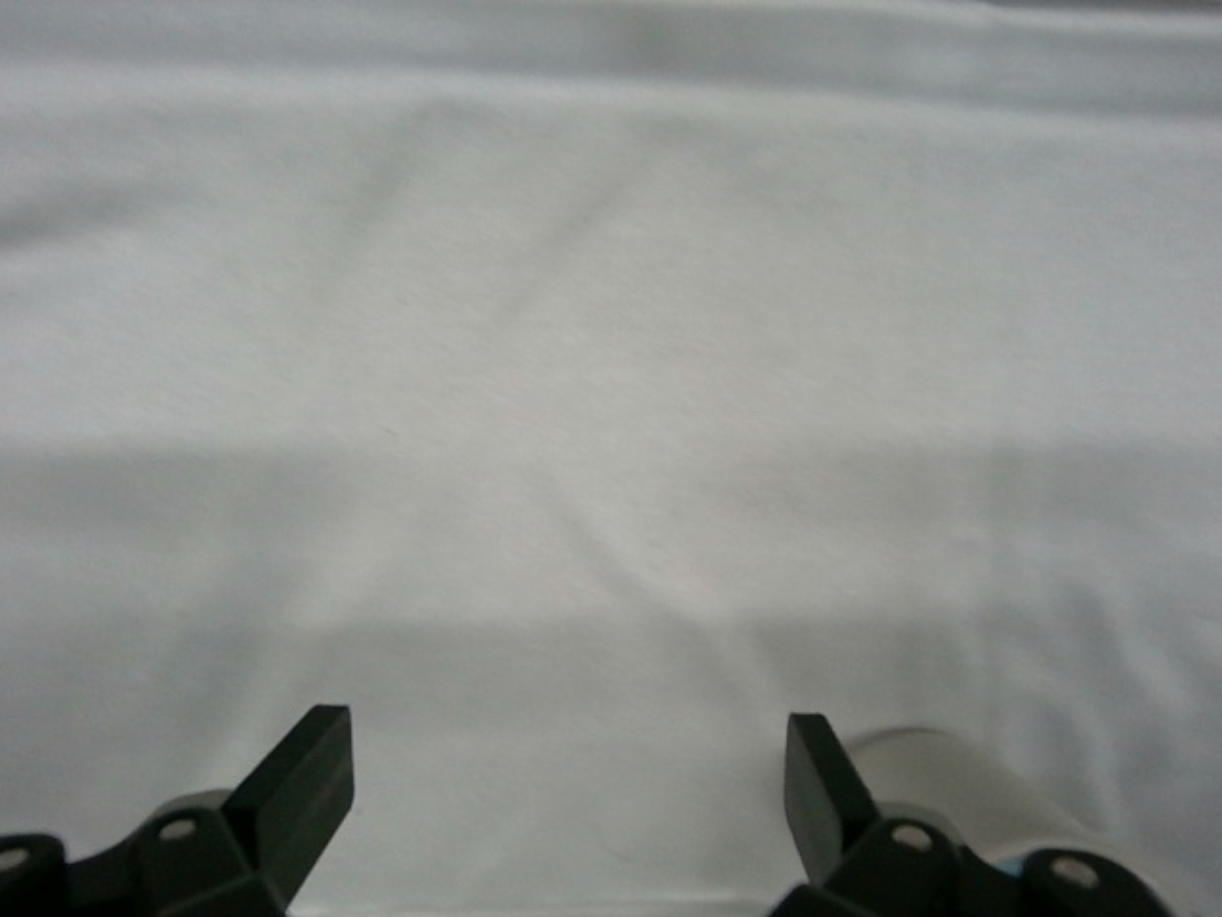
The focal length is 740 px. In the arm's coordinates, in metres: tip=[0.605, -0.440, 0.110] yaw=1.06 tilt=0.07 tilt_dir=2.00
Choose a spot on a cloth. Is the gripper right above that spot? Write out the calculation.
Cloth: pixel (579, 390)
Where the gripper would land: (577, 624)
Error right in the image ≈ 0.002 m
Error up in the image ≈ 0.087 m
Image right, in the arm's axes = (cos(yaw), sin(yaw)) = (cos(1.06), sin(1.06)) = (0.489, 0.872)
Image up, in the arm's axes = (-sin(yaw), cos(yaw)) = (-0.872, 0.489)
Move = error right * image right + error up * image up = 0.002 * (0.489, 0.872) + 0.087 * (-0.872, 0.489) = (-0.075, 0.044) m
New position = tip + move = (0.605, -0.440) + (-0.075, 0.044) = (0.530, -0.396) m
Length of the move = sqrt((-0.075)^2 + 0.044^2) = 0.087 m
Lined up (within 0.02 m)? 0.087 >= 0.02, so no
